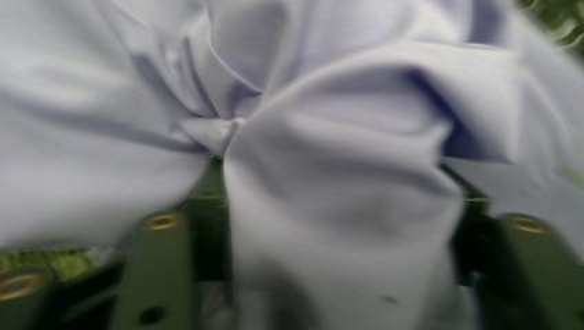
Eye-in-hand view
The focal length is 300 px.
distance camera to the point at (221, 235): 0.084 meters
